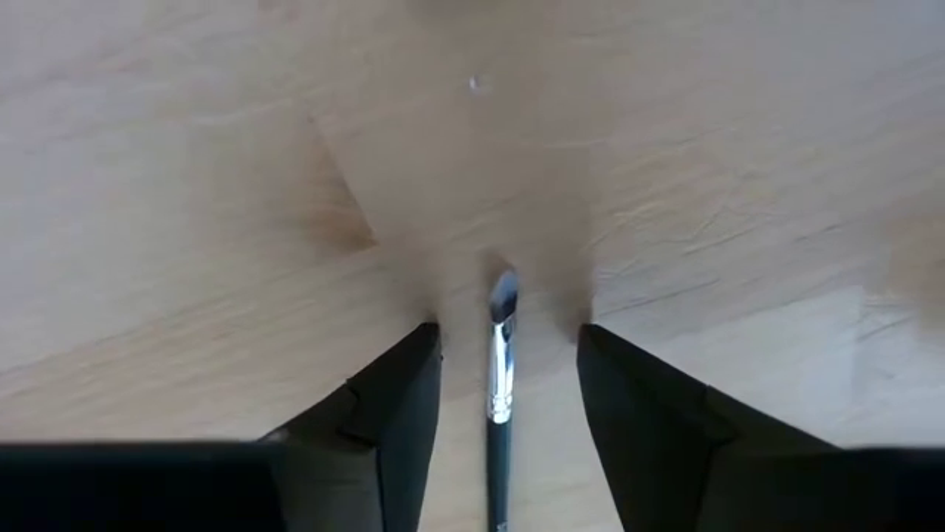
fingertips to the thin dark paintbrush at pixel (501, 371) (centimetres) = 0.8
